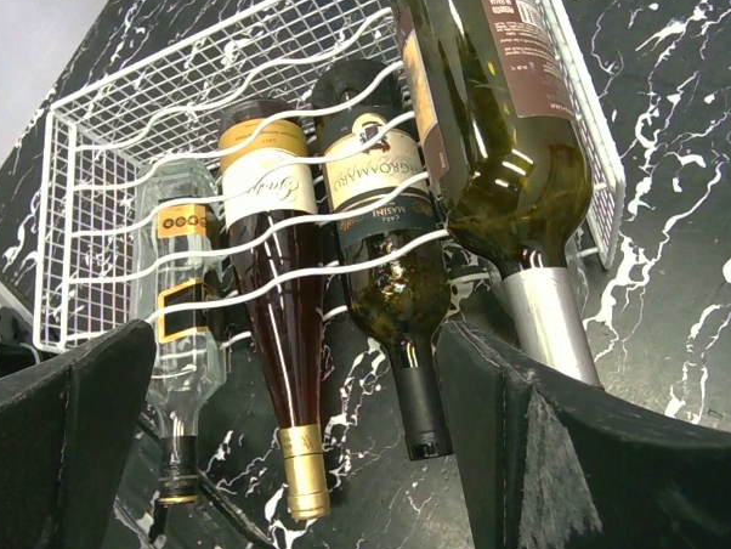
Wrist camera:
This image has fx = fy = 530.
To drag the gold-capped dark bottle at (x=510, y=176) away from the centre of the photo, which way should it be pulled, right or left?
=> right
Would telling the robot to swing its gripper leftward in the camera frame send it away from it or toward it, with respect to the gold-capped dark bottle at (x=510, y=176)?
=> away from it
